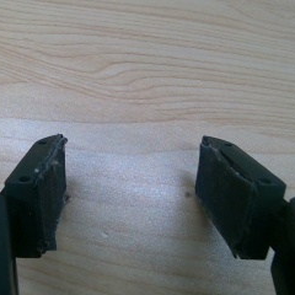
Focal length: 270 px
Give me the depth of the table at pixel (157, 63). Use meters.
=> around 0.144m
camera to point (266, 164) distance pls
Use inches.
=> around 4.8in
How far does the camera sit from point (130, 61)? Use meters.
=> around 0.143m
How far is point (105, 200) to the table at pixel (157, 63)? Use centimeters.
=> around 8.0cm
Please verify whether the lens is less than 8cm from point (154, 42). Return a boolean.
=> false
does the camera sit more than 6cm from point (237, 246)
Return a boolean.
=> true
